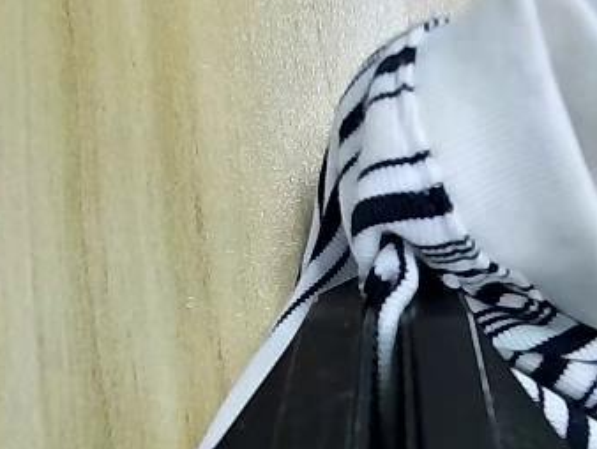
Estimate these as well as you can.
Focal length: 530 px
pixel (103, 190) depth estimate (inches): 5
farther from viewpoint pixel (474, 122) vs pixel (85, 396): pixel (85, 396)
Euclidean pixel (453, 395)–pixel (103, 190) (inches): 4
